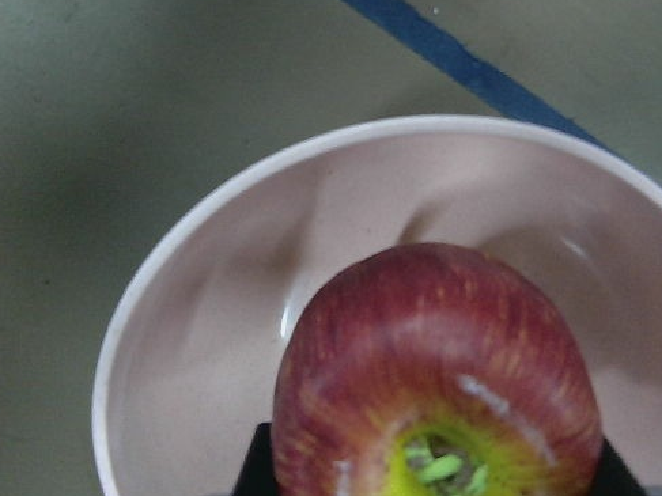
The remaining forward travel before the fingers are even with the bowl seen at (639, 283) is 0.023 meters.
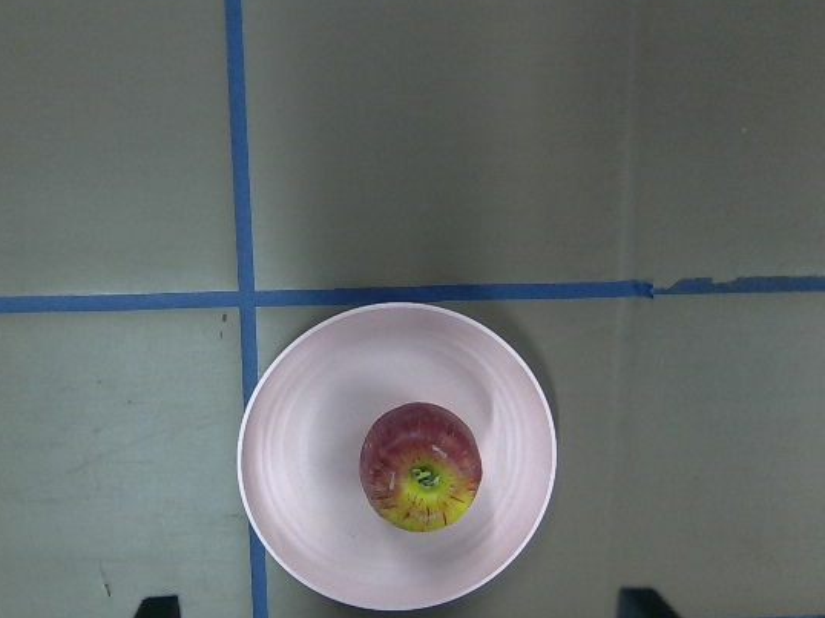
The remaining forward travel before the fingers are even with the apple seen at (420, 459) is 0.237 meters.
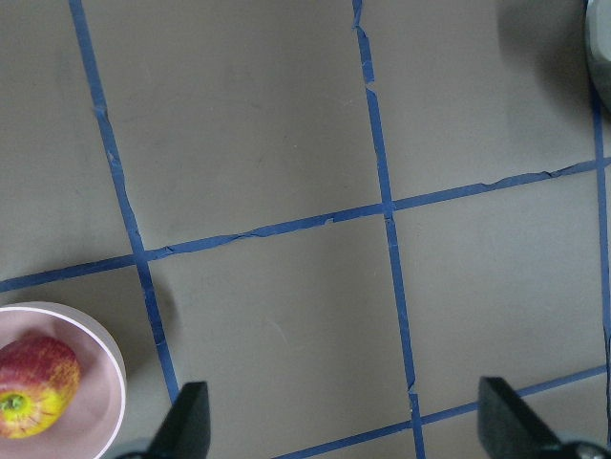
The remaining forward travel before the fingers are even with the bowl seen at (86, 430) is 0.228 meters.
